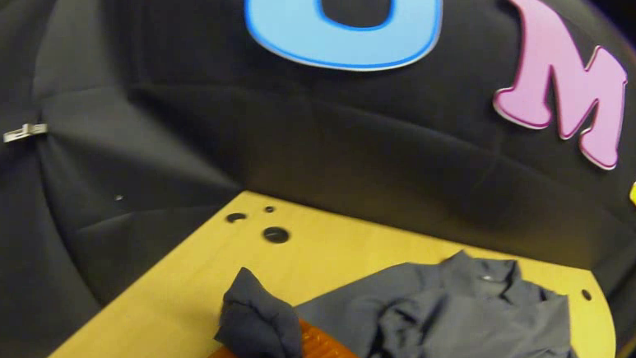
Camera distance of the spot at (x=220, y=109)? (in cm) about 45.4 centimetres
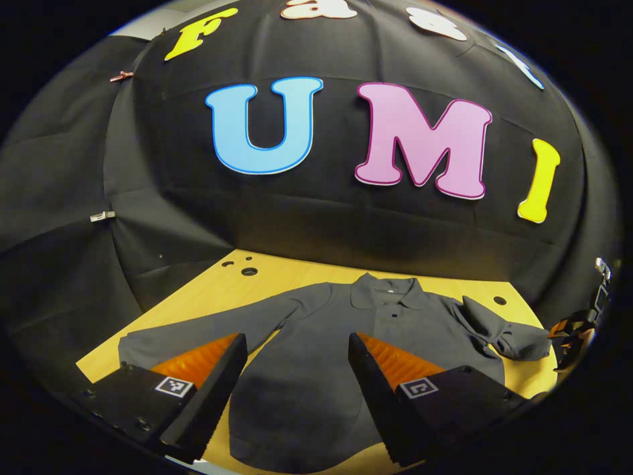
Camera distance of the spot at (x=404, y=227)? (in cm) about 56.8 centimetres
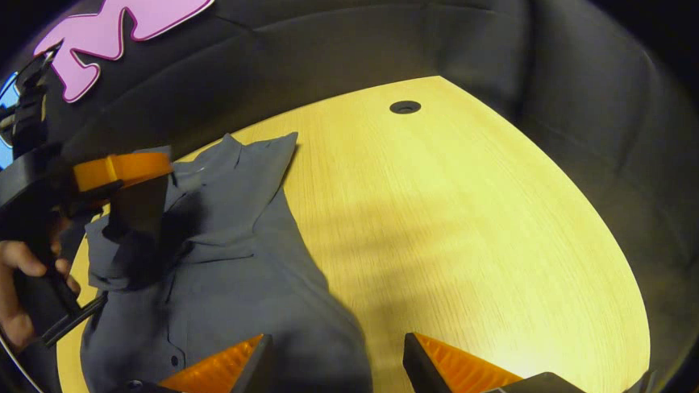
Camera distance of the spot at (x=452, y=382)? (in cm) about 7.3 centimetres
